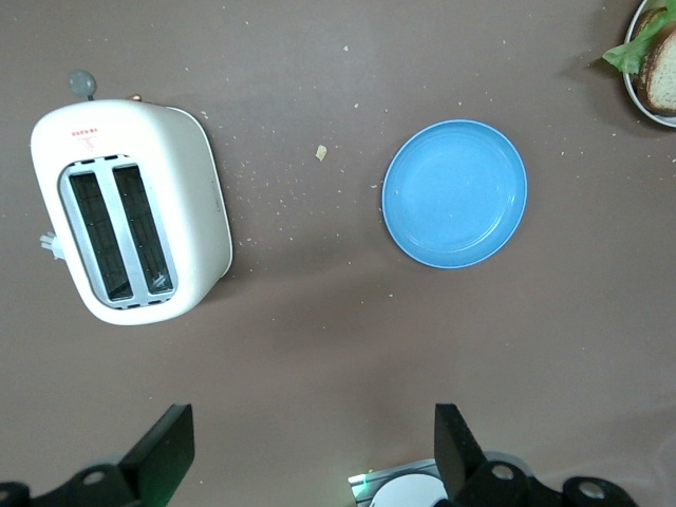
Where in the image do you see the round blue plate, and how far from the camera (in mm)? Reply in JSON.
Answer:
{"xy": [455, 193], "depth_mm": 566}

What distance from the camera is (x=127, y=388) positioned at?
0.617 metres

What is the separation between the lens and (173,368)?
0.613 meters

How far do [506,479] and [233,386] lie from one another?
1.913 ft

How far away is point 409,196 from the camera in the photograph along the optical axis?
1.845 ft

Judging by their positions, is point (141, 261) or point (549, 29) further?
point (549, 29)

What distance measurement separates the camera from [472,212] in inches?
22.60

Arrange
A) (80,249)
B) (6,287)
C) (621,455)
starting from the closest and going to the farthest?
(80,249), (6,287), (621,455)

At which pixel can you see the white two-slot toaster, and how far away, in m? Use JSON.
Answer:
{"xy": [131, 211], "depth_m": 0.414}

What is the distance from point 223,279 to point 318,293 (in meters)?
0.137

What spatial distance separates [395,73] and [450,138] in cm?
11.1

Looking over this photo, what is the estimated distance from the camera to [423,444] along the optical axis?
67.5 cm

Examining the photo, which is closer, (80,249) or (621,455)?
(80,249)

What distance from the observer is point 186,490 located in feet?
2.203

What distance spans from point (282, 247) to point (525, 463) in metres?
0.555

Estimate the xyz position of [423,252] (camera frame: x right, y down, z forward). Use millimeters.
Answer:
(114, -7, 575)

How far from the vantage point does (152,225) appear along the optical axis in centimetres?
45.2

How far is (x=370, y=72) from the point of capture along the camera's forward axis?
52.2 centimetres

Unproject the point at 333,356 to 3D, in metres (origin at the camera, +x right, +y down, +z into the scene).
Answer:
(-0.013, 0.150, 0.624)
